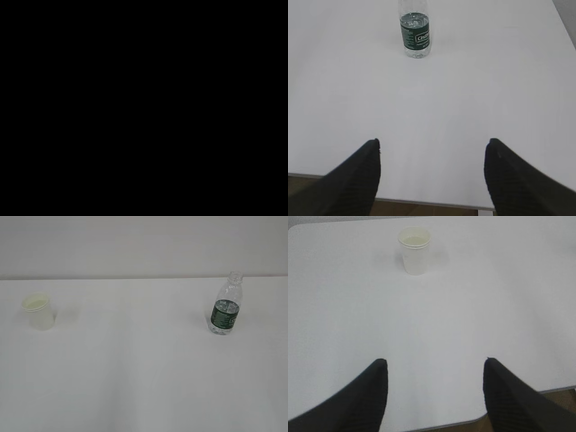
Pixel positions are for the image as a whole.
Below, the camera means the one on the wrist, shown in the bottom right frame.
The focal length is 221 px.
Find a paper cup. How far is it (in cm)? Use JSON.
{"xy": [415, 250], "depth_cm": 45.0}
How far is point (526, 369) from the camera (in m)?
0.377
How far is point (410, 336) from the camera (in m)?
0.413
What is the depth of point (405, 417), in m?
0.327
